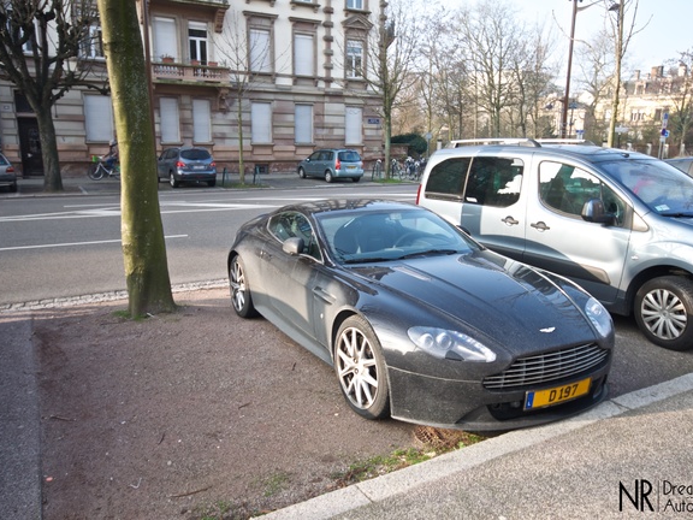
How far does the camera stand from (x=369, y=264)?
435cm

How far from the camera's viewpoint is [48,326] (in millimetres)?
5620

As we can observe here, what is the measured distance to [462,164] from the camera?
22.8 feet

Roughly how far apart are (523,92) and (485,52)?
13.0ft

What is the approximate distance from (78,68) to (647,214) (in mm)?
24962

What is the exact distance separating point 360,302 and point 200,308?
3055 millimetres

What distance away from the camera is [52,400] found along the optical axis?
157 inches

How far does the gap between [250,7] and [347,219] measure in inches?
1164

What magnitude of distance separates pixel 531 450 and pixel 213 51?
30.7 metres

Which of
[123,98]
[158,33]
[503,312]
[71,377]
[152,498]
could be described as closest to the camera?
[152,498]

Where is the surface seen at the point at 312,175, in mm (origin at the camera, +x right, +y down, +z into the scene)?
(-1833, -4542, 29739)

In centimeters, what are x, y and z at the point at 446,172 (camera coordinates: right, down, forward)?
(130, -113, 718)

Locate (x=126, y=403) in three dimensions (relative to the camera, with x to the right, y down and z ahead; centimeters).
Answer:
(-156, 102, 395)

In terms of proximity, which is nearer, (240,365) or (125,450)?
(125,450)

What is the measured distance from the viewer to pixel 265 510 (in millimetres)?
2792

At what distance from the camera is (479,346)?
10.8 feet

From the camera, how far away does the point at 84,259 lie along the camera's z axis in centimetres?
906

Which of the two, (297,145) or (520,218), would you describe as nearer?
(520,218)

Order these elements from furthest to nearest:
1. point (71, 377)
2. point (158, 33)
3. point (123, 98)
point (158, 33) → point (123, 98) → point (71, 377)

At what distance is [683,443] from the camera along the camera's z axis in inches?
129

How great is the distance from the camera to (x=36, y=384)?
423 cm

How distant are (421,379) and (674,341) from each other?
2.86 m

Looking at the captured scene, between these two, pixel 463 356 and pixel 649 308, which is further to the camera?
pixel 649 308
